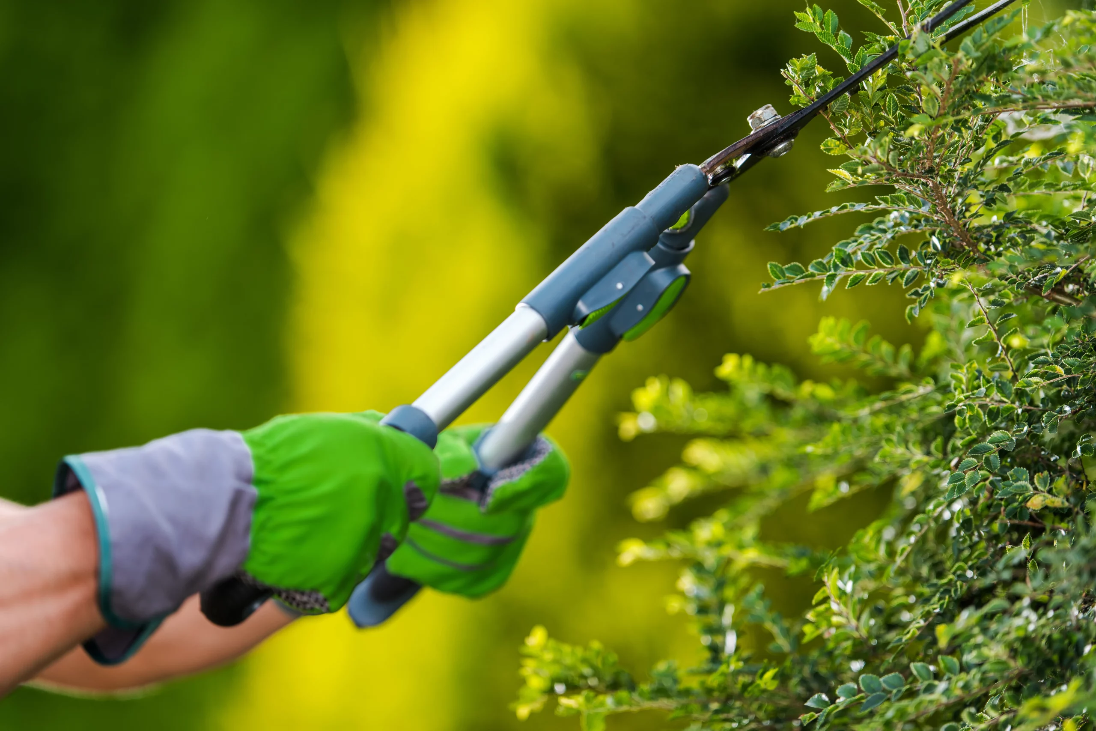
The metal shaft at (537, 404) width in inches? -> 1.0 inches
To pick up the gray fabric cuff at (161, 527), how wide is it across in inches? -> 5.0 inches
Compare the depth of the metal shaft at (537, 404) and the gray fabric cuff at (161, 527). Which is farther? -> the metal shaft
Where along the depth axis is the green gardening glove at (248, 514), counting from the camera in inches? -> 24.9 inches
